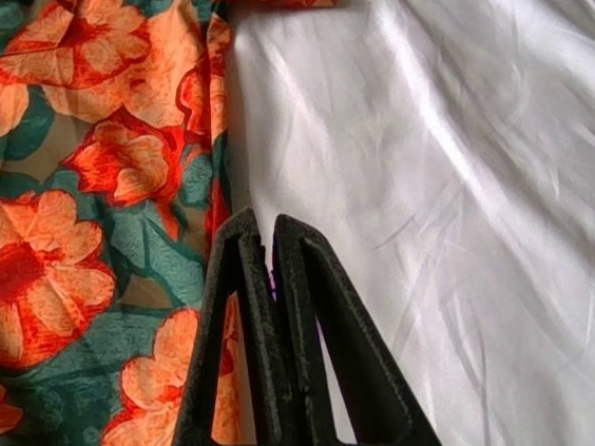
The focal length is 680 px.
**Which object has the greater depth, the point at [397, 94] or the point at [427, 314]?
A. the point at [397, 94]
B. the point at [427, 314]**
A.

**From the camera's point of view, is the point at [467, 269] more than 50 cm away?
A. Yes
B. No**
B.

**What's the z-distance of the point at [473, 403] from the camera?
A. 29.1 cm
B. 46.3 cm
C. 116.8 cm
D. 73.5 cm**
A.

**What distance separates the point at [22, 95] from the camera?
A. 38.1 cm
B. 62.3 cm**
A.

**I'm checking: the point at [81, 73] further than 20 cm from the camera?
A. Yes
B. No**
A.

**What is the Euclidean distance between the point at [81, 73] and the point at [467, 269]?
A. 16.1 cm
B. 24.5 cm
C. 37.4 cm**
B.

**How far into the scene is the point at [109, 245], counting from the camera?
A. 52.6 cm
B. 32.8 cm**
B.

